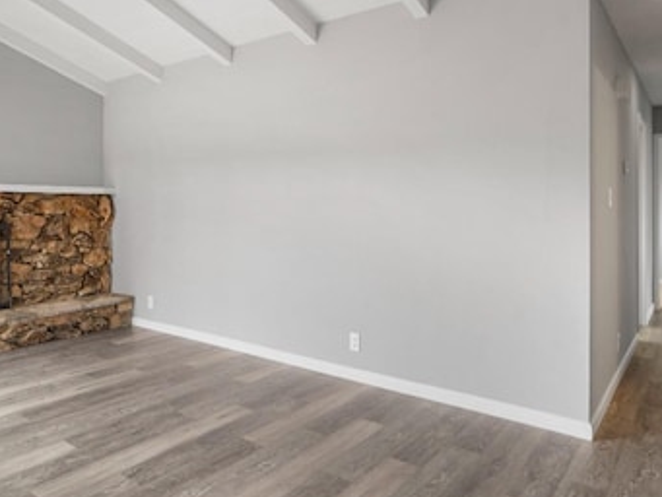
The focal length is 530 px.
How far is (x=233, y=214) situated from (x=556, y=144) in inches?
100

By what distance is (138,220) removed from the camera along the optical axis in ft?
17.1

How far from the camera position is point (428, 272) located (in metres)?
3.40

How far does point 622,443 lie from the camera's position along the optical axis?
2.92 metres

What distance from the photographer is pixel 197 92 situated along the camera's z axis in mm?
4565

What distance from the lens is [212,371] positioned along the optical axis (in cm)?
392

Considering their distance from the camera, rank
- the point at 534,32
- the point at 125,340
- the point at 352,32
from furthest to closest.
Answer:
1. the point at 125,340
2. the point at 352,32
3. the point at 534,32

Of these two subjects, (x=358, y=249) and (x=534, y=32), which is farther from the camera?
(x=358, y=249)

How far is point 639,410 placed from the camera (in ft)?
11.0

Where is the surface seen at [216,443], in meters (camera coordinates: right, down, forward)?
(-0.60, 0.99, 2.81)

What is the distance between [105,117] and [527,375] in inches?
187

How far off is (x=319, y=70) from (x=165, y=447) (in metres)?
2.62

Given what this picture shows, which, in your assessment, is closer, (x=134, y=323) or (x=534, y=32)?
(x=534, y=32)

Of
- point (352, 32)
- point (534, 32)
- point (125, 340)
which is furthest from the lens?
point (125, 340)

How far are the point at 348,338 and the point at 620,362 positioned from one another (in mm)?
1970

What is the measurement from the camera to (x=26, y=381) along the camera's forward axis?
3.71 meters

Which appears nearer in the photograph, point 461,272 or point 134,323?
point 461,272

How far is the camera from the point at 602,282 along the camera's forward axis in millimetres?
3250

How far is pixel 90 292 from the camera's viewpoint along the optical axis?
5.48 meters

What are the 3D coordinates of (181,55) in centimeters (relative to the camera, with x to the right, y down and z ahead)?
(-135, -174, 452)

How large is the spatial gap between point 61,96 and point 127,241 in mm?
1634

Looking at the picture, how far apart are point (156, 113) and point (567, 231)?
3790mm

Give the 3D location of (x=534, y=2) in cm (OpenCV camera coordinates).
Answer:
(113, -138, 287)
